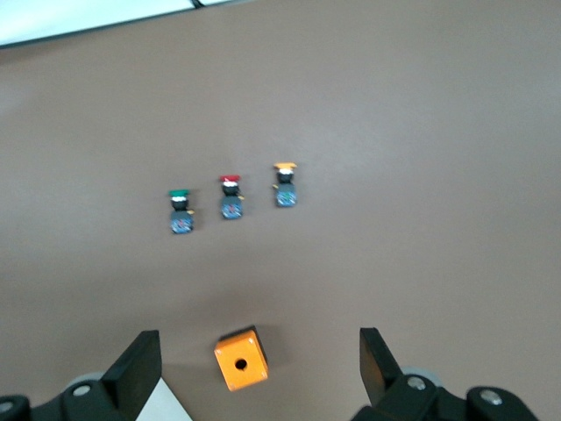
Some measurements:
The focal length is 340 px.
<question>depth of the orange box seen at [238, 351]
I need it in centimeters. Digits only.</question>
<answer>58.8</answer>
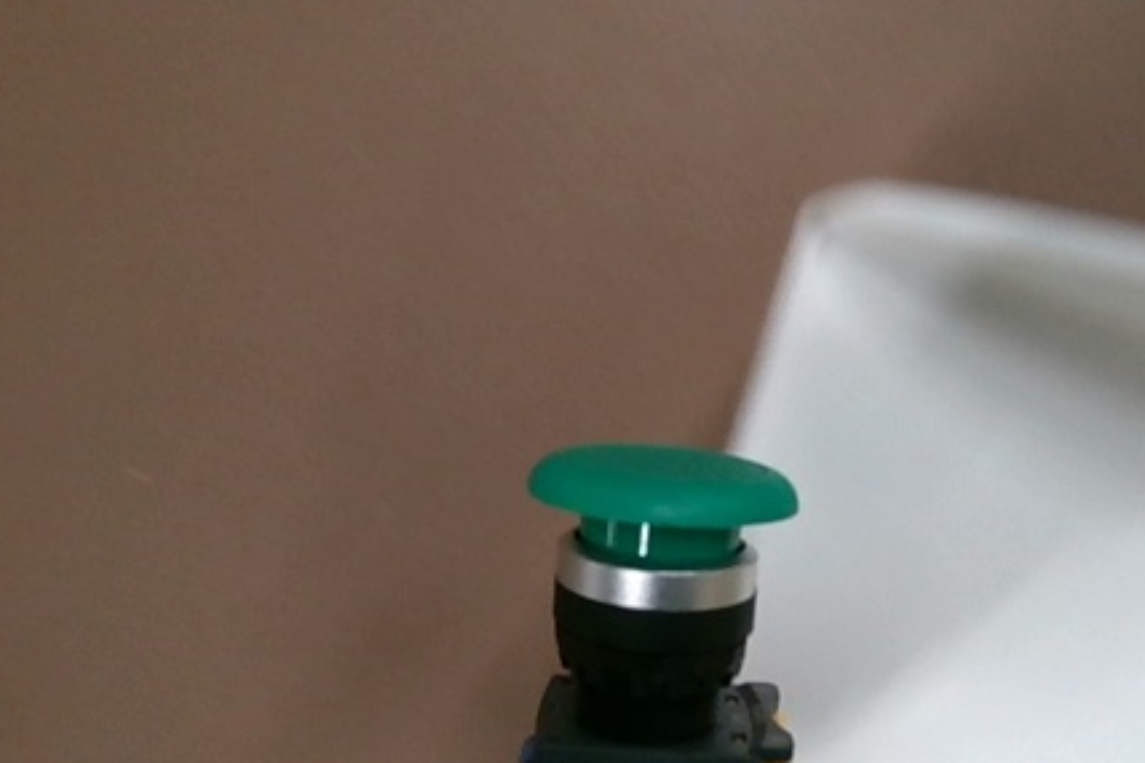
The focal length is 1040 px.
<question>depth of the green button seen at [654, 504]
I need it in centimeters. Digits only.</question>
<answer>13.9</answer>
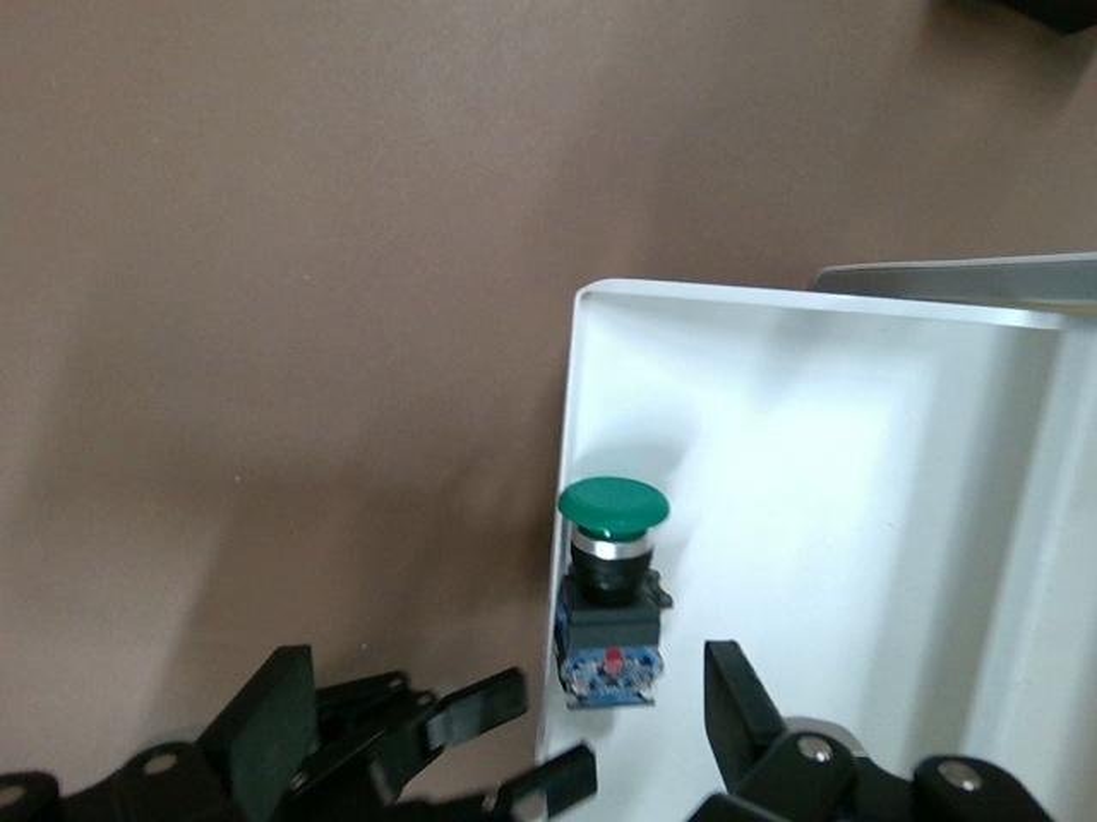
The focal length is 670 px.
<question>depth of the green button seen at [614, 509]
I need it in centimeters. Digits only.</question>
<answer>21.8</answer>
